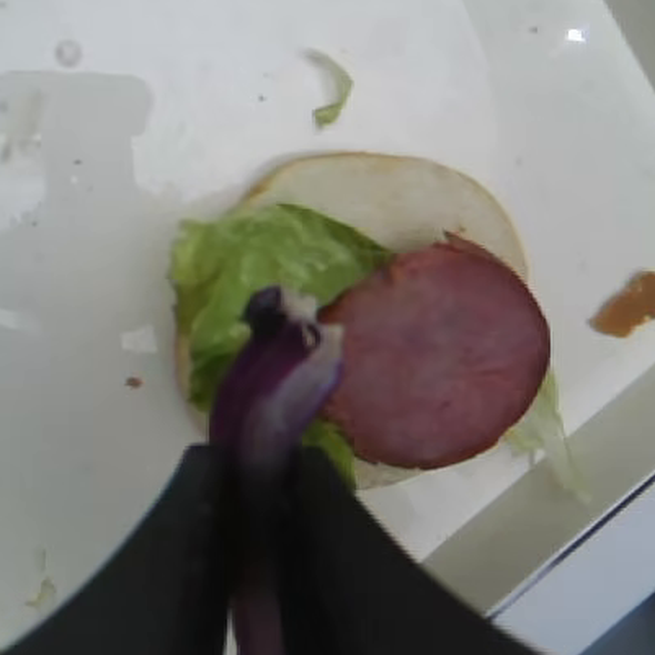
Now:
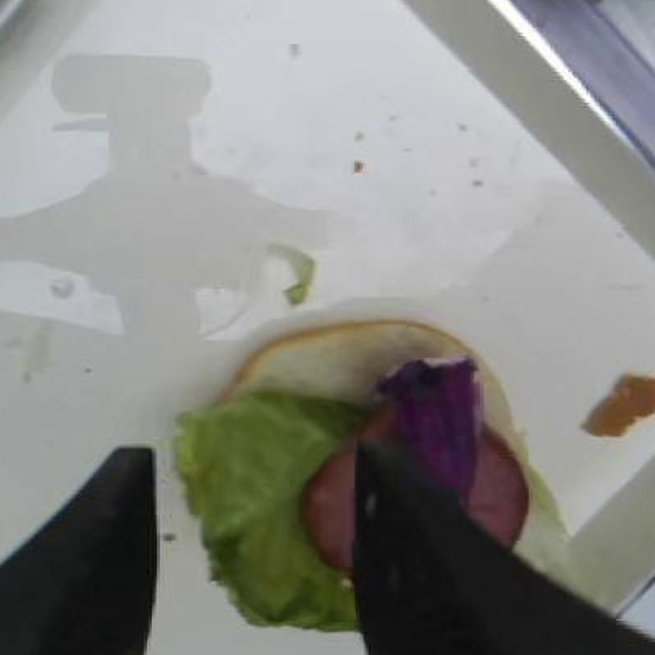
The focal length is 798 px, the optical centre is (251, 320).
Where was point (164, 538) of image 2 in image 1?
[130, 383]
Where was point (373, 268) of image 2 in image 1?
[411, 103]
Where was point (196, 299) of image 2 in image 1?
[217, 101]
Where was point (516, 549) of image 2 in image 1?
[519, 430]
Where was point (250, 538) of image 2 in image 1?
hidden
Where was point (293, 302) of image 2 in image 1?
[321, 124]
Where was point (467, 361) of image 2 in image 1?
moved
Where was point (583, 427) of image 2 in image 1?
[591, 322]
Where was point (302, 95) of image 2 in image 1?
out of view
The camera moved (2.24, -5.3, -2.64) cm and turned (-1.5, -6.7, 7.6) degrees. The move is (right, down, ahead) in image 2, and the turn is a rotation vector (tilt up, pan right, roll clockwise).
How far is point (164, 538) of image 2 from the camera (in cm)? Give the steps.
In image 1: (130, 383)
Lens distortion: small
Without the rotation = (130, 383) rotated by (1.5, 6.7, -7.6) degrees = (232, 371)
Parallax in y = 371 − 538 = -167 px
Pixels from centre = 371 − 320 = 51 px
Depth = (focal length × move down − pixels from centre × move ahead) / parallax = (798 × (-5.3) − 51 × (-2.64)) / (-167) = (-4229.4 − (-134.64)) / (-167) = -4094.76 / (-167) = 24.5 cm
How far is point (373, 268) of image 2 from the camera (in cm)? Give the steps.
In image 1: (411, 103)
Lens distortion: small
Without the rotation = (411, 103) rotated by (1.5, 6.7, -7.6) degrees = (479, 47)
Parallax in y = 47 − 268 = -221 px
Pixels from centre = 47 − 320 = -273 px
Depth = (focal length × move down − pixels from centre × move ahead) / parallax = (798 × (-5.3) − (-273) × (-2.64)) / (-221) = (-4229.4 − 720.72) / (-221) = -4950.12 / (-221) = 22.4 cm
